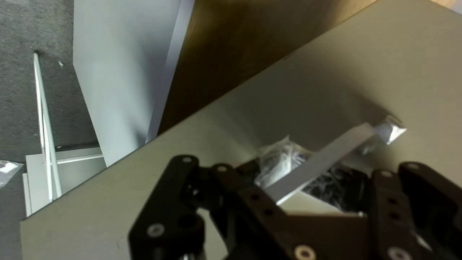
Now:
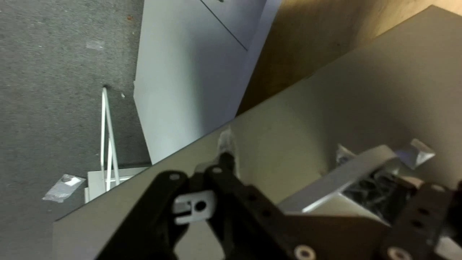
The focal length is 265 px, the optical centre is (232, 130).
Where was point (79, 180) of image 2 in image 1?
[16, 165]
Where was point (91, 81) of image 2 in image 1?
[18, 46]
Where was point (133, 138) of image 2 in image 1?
[78, 115]
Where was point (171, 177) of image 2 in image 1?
on the gripper
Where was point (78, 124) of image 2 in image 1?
[7, 99]
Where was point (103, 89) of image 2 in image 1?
[34, 56]
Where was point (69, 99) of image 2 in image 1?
out of view
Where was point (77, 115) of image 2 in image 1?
[4, 87]
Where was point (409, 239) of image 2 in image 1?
on the gripper
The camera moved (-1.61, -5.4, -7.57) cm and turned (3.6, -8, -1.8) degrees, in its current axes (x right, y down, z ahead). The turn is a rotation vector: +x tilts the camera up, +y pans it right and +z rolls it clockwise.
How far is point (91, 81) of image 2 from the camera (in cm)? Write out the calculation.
Match in image 1: (18, 46)
Lens distortion: small
Without the rotation = (18, 46) rotated by (-3.6, 8, 1.8) degrees = (78, 65)
Disparity in y = 65 - 81 = -16 px
Pixels from centre = 65 - 130 = -65 px
Depth = (focal length * move down - pixels from centre * move ahead) / disparity = (265 * (-5.4) - (-65) * (-7.57)) / (-16) = (-1431 - 492.05) / (-16) = -1923.05 / (-16) = 120.2 cm
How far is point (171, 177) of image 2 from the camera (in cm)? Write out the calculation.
Match in image 1: it moves with the camera, so can't triangulate
Estimated depth ≈ 11.2 cm
